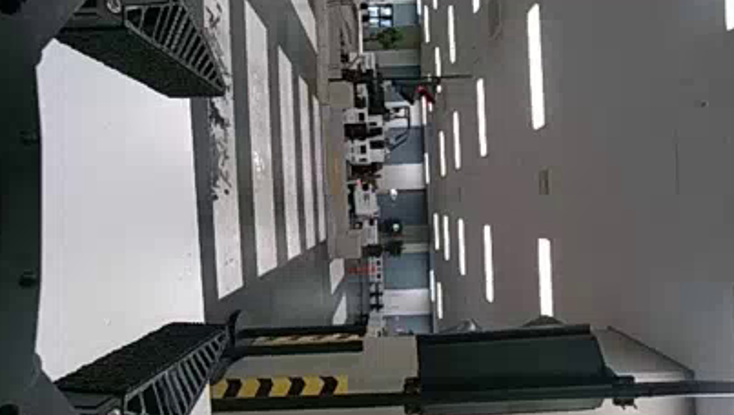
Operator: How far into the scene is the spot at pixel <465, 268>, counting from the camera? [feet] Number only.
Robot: 26.9
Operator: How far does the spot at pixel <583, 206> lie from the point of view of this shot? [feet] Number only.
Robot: 10.7
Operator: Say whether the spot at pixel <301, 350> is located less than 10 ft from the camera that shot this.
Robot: yes
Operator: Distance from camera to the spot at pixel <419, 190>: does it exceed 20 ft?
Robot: yes
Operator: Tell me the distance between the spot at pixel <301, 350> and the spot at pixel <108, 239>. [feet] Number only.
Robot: 6.5
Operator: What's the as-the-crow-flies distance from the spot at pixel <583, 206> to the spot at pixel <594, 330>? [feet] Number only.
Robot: 3.3
